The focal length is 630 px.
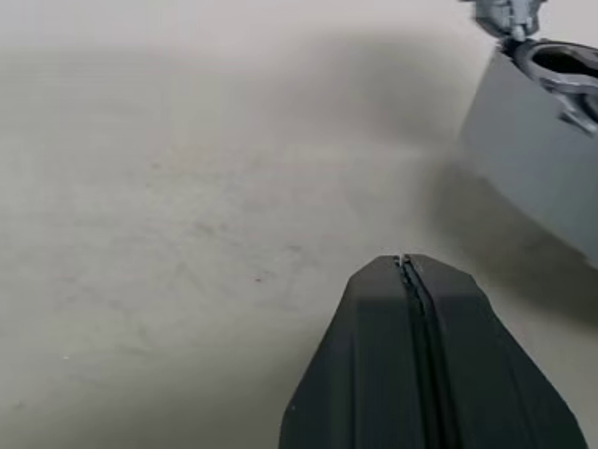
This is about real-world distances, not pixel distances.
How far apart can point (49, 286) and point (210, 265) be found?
0.117 feet

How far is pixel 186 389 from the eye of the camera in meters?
0.126

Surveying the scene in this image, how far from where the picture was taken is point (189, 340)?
136mm

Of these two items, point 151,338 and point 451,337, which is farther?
point 151,338

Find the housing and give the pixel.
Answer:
[587,195]

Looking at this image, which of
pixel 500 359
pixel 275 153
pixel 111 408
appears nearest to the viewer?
pixel 500 359

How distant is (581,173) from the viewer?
130 mm

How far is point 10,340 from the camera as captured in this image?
0.132 meters

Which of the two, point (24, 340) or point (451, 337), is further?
point (24, 340)

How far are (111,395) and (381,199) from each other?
9.2 centimetres

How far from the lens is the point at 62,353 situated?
0.130 metres

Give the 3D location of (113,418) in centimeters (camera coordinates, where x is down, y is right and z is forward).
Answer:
(3.6, -3.5, 12.0)

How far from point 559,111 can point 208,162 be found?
10.0cm

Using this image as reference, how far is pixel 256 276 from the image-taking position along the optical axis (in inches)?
5.99

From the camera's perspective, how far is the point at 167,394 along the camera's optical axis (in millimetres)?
124

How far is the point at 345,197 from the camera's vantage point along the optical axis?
0.589 feet

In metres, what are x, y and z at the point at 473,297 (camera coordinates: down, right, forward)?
(0.009, 0.022, 0.076)
